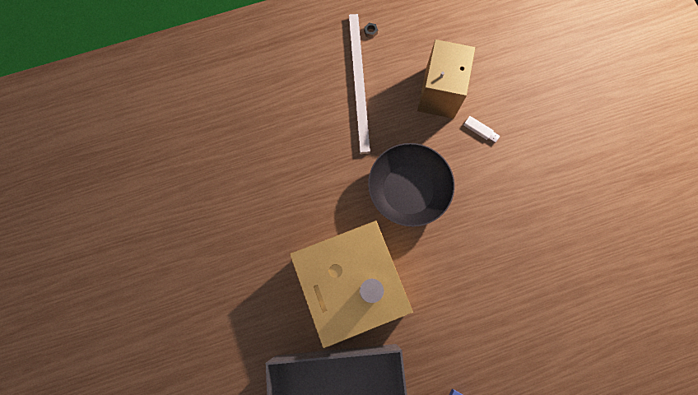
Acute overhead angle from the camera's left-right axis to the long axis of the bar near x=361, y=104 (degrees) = 86
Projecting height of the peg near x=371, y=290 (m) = 0.06
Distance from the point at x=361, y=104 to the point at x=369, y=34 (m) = 0.12
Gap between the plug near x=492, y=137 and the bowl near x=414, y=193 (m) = 0.08
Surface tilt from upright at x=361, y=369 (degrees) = 90
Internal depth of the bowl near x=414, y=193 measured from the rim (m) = 0.03
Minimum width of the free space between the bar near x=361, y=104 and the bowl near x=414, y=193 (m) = 0.03
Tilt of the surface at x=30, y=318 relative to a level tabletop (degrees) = 0
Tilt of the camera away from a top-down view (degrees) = 13
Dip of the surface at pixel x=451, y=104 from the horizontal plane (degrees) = 90
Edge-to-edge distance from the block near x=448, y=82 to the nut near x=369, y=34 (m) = 0.09
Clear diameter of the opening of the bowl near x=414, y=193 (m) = 0.11
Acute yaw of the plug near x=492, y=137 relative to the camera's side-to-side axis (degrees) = 35
